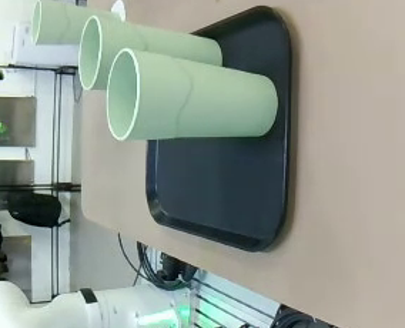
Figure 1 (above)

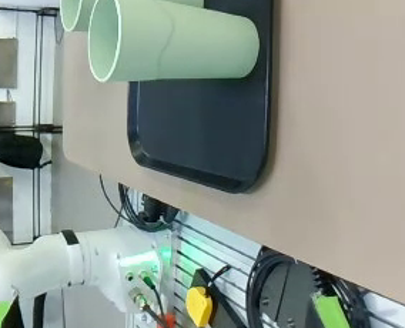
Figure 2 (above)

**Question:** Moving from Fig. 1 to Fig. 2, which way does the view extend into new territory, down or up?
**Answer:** Down.

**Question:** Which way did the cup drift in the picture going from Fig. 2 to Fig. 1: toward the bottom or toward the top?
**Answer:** Toward the bottom.

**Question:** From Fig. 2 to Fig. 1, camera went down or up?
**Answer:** Up.

